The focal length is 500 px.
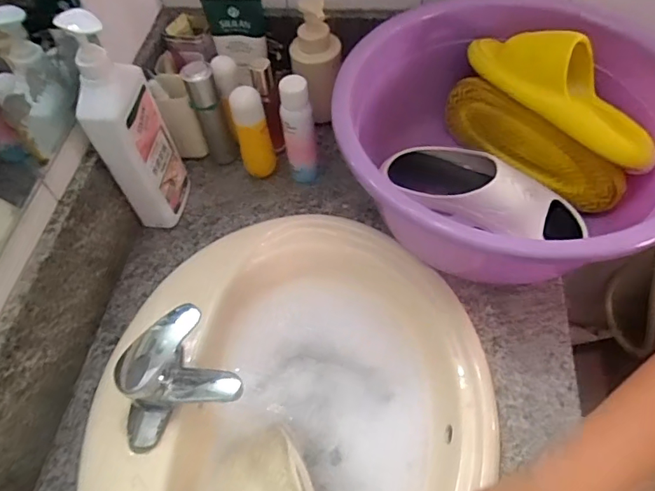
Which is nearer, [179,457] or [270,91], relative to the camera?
[179,457]

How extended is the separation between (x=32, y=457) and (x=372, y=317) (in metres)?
0.41

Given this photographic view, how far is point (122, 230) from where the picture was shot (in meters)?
0.69

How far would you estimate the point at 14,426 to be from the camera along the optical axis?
0.51m

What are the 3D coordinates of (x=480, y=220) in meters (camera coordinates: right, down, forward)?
(0.197, -0.032, 0.641)

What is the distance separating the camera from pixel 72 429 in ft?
1.90

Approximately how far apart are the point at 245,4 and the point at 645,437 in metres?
0.69

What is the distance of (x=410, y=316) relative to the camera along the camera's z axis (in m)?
0.65

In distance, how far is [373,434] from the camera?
0.60 metres

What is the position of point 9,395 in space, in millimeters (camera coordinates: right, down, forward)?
(-317, 149, 497)

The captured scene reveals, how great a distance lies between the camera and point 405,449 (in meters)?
0.59

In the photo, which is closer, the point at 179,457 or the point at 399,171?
the point at 179,457

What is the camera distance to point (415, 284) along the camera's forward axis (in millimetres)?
654

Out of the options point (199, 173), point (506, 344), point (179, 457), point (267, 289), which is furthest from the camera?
point (199, 173)

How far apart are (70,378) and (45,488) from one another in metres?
0.12

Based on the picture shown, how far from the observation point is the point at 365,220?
2.380 feet

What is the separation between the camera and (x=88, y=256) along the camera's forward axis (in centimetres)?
61.1

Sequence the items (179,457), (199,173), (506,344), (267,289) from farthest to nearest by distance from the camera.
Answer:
1. (199,173)
2. (267,289)
3. (506,344)
4. (179,457)

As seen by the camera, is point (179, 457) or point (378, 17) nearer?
point (179, 457)

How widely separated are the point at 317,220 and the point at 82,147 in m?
0.31

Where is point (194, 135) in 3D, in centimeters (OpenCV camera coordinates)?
(-20.6, -17.0, 77.4)

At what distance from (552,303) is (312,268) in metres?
0.31

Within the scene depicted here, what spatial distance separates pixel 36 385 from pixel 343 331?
358mm
